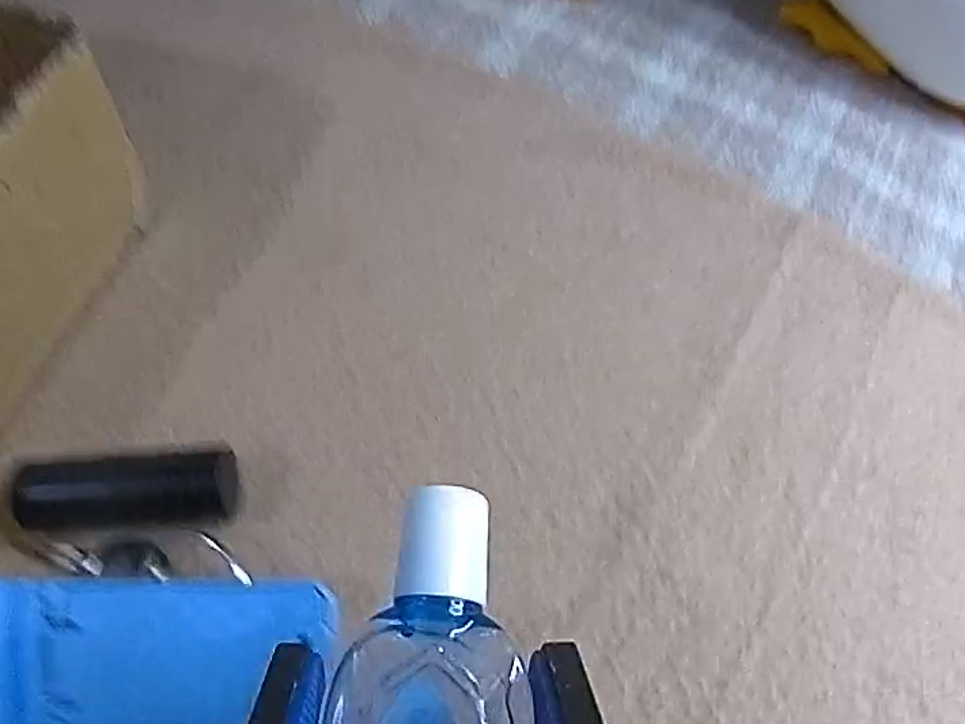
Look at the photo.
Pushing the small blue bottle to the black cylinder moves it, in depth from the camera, farther
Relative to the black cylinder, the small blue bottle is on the right in the image.
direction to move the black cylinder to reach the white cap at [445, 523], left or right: right
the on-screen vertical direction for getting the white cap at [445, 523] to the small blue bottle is down
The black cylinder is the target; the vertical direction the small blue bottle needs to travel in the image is up.
